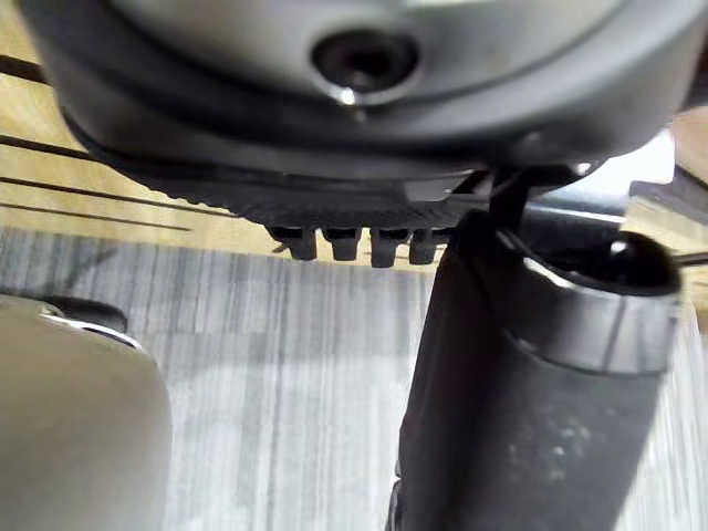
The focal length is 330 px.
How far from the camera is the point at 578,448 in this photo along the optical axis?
1.88 inches

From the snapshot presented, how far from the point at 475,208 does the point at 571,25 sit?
0.112 feet

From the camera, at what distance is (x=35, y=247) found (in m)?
0.48

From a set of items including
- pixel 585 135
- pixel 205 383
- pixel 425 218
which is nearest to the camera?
pixel 585 135

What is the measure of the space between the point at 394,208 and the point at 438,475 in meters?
0.05

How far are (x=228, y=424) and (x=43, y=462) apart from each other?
512 mm

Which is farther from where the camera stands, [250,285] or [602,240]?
[250,285]

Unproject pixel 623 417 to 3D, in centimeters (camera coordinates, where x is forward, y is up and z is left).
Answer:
(4.6, -1.9, -3.5)

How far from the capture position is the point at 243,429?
1.977 feet

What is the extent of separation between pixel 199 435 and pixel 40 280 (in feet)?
1.11

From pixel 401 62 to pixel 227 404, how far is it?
656mm

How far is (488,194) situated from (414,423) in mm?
51

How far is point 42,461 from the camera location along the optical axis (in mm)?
127

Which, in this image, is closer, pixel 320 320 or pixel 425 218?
pixel 425 218

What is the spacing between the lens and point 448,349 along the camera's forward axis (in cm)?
6.0

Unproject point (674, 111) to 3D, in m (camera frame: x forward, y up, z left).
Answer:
(0.046, 0.025, -0.044)

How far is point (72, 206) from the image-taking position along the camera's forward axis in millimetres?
370

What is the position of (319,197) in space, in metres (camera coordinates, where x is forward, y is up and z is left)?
(0.063, 0.016, 0.009)

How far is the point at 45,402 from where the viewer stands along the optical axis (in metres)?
0.14

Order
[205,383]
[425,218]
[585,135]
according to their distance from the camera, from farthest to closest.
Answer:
[205,383]
[425,218]
[585,135]

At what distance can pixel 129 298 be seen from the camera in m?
0.53

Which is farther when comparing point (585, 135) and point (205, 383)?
point (205, 383)

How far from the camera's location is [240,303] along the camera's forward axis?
24.28 inches
